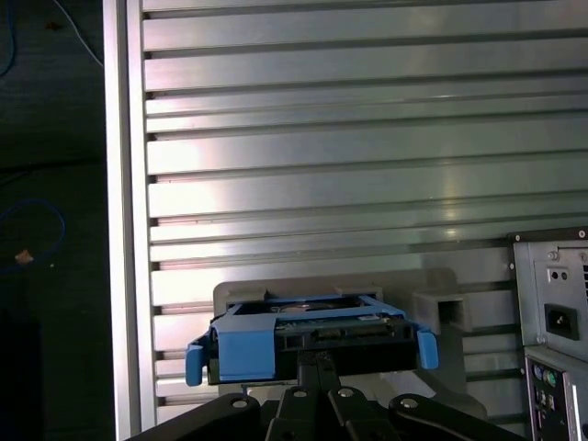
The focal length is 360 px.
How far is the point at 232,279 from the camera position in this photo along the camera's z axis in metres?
0.325

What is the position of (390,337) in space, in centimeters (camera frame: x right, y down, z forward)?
(4.6, 5.4, 17.3)

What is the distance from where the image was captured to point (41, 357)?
3.542 ft

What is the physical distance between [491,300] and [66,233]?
1179mm

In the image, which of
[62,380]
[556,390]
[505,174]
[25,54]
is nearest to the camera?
[556,390]

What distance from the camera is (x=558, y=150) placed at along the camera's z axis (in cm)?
34.3

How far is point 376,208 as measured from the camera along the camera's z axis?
1.095ft

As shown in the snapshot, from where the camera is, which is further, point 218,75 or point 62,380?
point 62,380

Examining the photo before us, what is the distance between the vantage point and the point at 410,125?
34.0 centimetres

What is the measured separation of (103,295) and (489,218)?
43.20 inches

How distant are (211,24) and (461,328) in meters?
0.351

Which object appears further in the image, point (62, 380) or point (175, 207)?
point (62, 380)

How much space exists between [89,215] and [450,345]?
1115mm

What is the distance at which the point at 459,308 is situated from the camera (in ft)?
0.949

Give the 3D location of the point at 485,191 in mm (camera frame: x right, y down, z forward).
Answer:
(179, -31, 337)

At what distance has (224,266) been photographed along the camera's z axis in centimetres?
32.7

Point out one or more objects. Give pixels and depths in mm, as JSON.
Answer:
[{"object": "table slats", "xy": [349, 138], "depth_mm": 337}, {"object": "disk", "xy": [312, 335], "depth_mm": 173}, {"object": "case", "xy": [551, 312], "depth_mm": 297}]

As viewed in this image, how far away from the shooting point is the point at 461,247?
0.333 m
